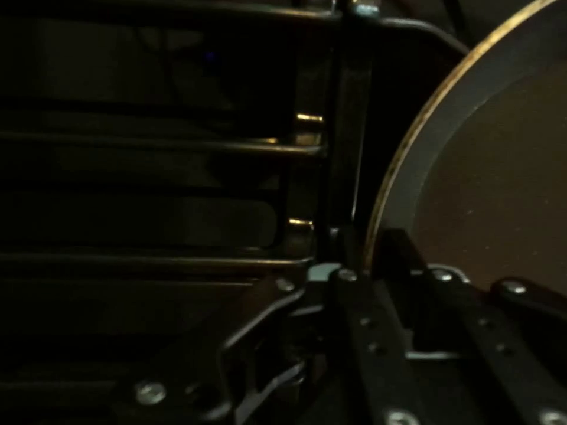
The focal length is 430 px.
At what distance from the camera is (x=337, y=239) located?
0.530 ft

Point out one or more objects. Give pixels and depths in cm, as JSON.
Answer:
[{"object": "pan", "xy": [547, 177], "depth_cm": 17.8}, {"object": "grates", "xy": [345, 135], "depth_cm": 19.3}]

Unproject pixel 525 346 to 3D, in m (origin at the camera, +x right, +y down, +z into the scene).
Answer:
(0.051, 0.028, 0.090)

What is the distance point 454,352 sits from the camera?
0.321ft

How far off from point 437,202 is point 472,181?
0.053ft

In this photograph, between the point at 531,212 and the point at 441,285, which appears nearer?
the point at 441,285

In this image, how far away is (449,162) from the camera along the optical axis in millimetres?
174

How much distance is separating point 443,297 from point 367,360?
0.128 feet

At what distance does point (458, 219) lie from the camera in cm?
18.1

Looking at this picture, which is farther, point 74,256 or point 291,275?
point 74,256

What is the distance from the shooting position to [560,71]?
164 millimetres

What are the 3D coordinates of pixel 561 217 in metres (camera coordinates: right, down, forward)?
(0.119, 0.002, 0.184)

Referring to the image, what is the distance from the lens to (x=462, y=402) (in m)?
0.082

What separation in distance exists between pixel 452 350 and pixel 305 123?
12.1cm

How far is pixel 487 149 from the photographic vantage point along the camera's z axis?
0.566 feet

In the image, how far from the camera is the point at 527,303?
0.369ft

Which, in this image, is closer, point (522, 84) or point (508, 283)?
point (508, 283)

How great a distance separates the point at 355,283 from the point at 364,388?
0.049 metres
